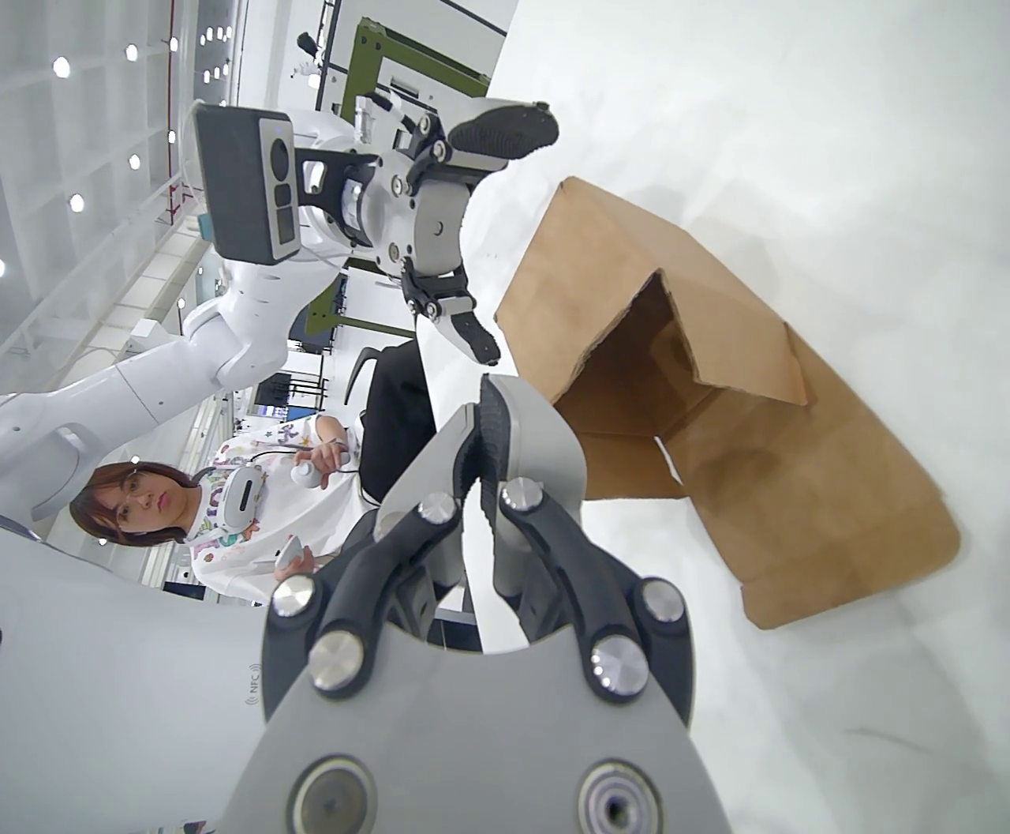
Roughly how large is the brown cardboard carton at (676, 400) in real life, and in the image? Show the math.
Actual size ≈ 19.2 cm
Endpoints: (523, 259), (881, 590)
Apparent size = √((881 − 523)² + (590 − 259)²) = 488 px
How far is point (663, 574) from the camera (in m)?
0.194
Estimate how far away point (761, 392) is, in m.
0.124
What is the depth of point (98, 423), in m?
0.409
